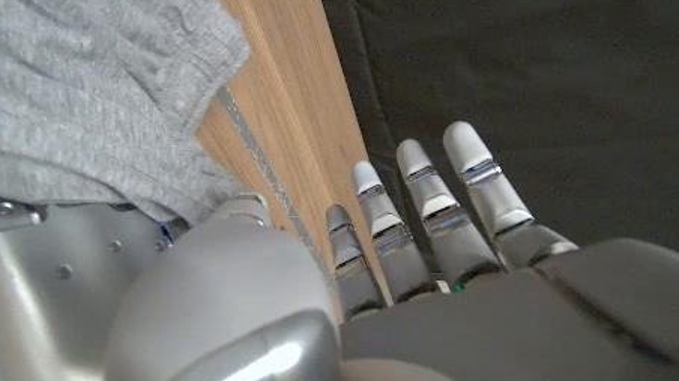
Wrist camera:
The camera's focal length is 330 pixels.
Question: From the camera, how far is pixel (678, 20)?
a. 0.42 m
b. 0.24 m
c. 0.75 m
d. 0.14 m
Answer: a

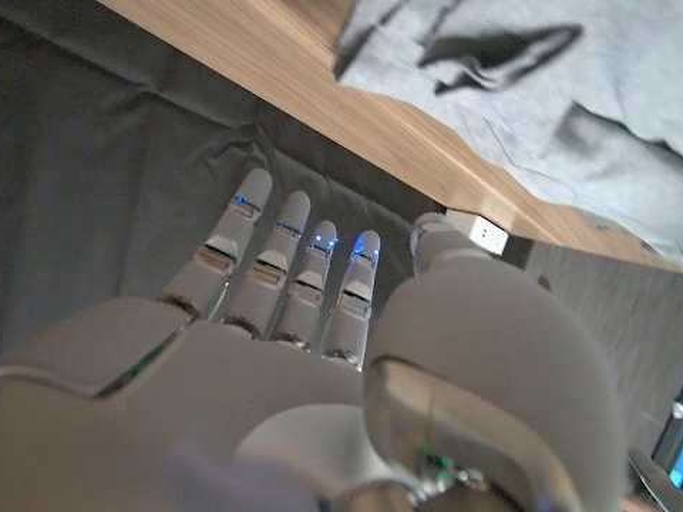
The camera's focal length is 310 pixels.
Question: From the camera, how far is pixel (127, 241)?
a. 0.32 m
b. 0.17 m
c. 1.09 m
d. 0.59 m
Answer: a

